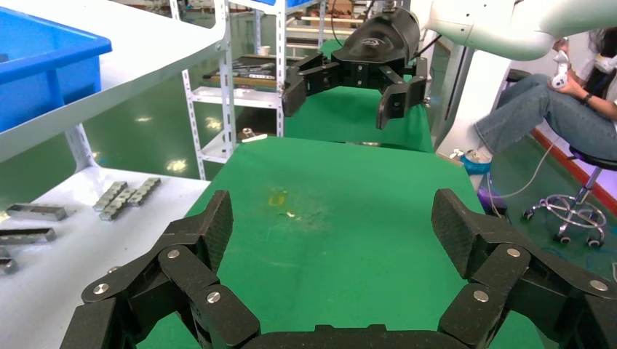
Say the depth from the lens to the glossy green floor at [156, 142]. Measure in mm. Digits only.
2204
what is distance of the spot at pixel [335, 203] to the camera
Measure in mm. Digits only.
606
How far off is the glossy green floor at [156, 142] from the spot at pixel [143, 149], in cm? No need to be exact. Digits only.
11
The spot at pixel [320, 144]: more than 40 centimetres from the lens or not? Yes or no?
Yes.
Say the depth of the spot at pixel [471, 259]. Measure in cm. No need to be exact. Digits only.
12
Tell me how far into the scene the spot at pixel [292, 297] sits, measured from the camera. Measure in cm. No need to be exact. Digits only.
43
